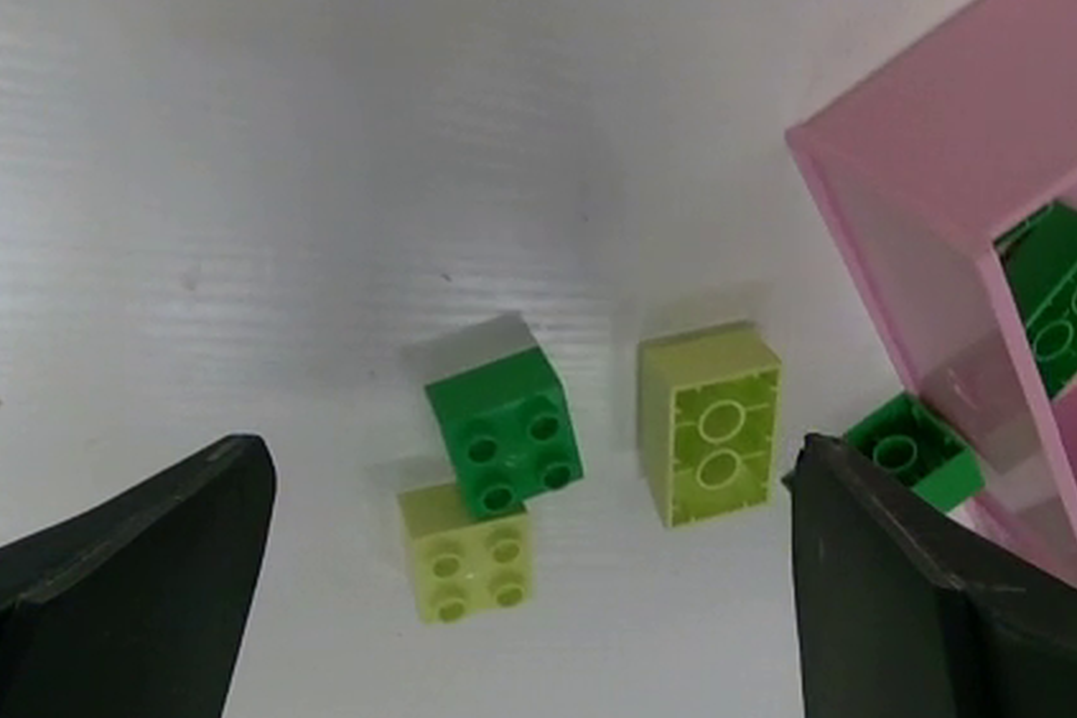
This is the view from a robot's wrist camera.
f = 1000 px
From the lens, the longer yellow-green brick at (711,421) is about 260 millimeters away.
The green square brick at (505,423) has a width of 31 millimeters.
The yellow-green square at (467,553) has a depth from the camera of 259 millimeters.
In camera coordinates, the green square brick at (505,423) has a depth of 242 millimeters.
